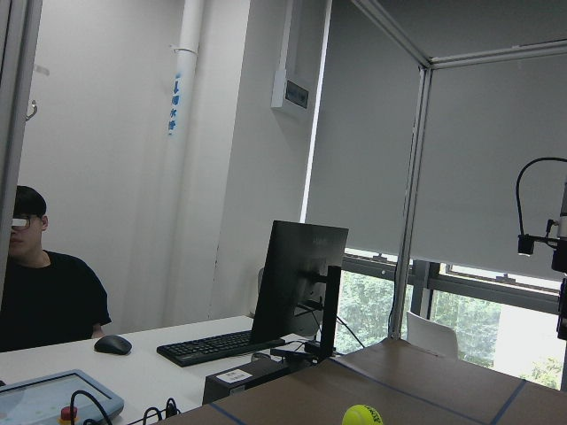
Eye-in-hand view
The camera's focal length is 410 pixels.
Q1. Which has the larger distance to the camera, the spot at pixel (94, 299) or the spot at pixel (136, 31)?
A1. The spot at pixel (136, 31) is the more distant one.

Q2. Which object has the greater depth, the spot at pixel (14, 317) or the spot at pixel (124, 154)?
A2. The spot at pixel (124, 154) is deeper.

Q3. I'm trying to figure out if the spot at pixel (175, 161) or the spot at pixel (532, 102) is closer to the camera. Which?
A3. The spot at pixel (532, 102) is closer.

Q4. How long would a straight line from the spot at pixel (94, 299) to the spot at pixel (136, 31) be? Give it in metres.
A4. About 1.83 metres, straight-line.

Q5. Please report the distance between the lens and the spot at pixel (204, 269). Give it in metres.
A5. Approximately 2.46 metres.

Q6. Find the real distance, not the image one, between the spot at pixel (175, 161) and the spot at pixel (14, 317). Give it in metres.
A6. Looks like 1.49 metres.

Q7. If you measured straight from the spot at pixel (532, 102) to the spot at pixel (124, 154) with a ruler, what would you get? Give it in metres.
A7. Roughly 2.40 metres.

